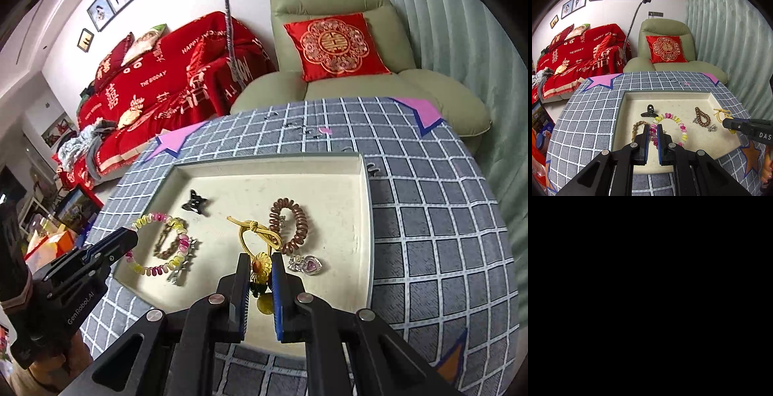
Between the grey checked cloth at pixel [589, 114] and the green armchair at pixel [667, 30], the more distant from the lens is the green armchair.
The camera is separated from the cream tray at pixel [667, 94] by 27.5 cm.
Checking pixel [629, 102] against pixel [609, 50], the one with less depth is pixel [629, 102].
Comparing how far pixel [596, 86] and pixel [693, 44] are from the camera, the nearer is pixel [596, 86].
